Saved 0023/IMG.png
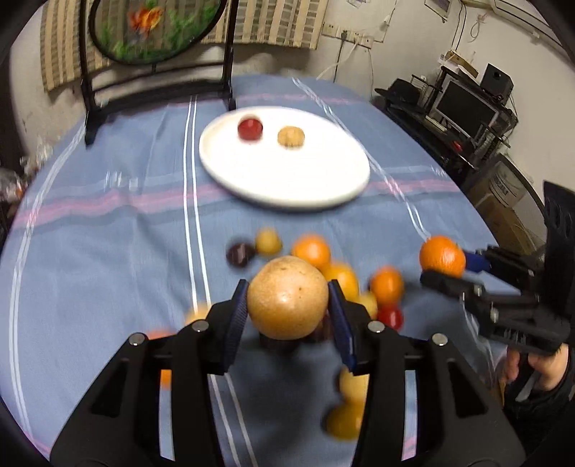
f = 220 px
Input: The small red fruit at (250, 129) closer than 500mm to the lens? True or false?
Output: true
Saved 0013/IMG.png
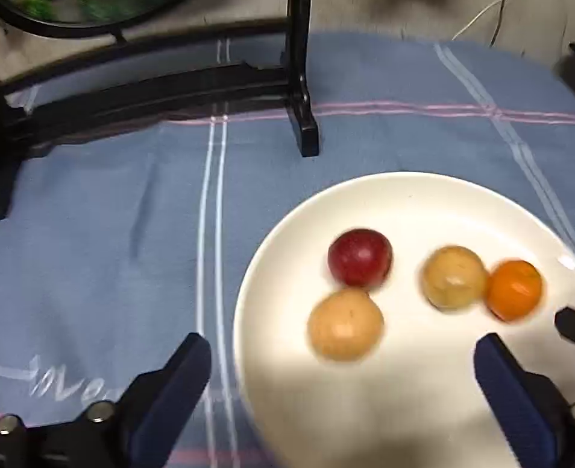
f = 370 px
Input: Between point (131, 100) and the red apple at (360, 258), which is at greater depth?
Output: point (131, 100)
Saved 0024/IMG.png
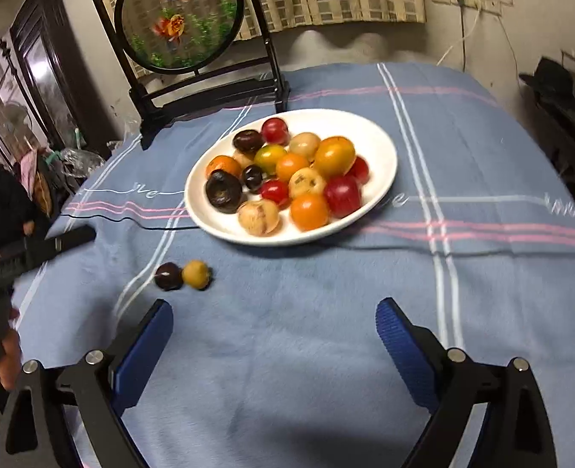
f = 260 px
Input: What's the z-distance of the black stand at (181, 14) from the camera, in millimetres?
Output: ~354mm
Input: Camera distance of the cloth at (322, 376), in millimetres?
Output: ~168mm
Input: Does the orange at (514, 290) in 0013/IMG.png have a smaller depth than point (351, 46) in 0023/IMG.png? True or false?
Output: true
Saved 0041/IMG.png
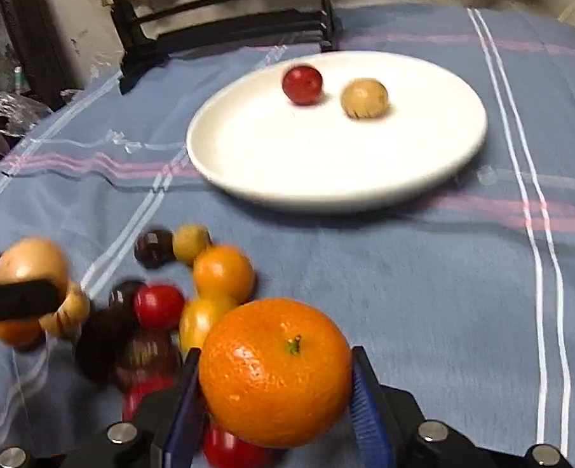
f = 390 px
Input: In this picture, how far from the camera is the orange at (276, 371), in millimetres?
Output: ~97mm
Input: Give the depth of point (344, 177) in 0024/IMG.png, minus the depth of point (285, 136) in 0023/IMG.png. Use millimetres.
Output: -94mm
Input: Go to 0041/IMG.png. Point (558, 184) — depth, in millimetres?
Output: ~238mm
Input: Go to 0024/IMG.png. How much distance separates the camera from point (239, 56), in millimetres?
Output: ~979mm
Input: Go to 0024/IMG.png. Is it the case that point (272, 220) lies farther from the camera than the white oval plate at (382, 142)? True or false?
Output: false
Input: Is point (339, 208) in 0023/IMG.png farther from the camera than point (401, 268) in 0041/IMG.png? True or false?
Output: true
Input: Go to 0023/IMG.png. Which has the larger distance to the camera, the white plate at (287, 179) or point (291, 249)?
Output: the white plate at (287, 179)
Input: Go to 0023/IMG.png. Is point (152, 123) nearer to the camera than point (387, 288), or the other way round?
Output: point (387, 288)
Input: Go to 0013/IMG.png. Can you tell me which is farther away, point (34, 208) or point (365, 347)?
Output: point (34, 208)
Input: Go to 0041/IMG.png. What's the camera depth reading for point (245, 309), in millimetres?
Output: ~119mm
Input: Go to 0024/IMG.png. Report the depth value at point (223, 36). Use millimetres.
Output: ~399mm
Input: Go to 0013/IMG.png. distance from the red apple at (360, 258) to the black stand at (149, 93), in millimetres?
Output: ~268mm
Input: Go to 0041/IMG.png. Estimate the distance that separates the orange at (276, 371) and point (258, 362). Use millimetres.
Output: ~5mm
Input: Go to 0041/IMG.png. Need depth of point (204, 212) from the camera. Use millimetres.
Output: ~301mm
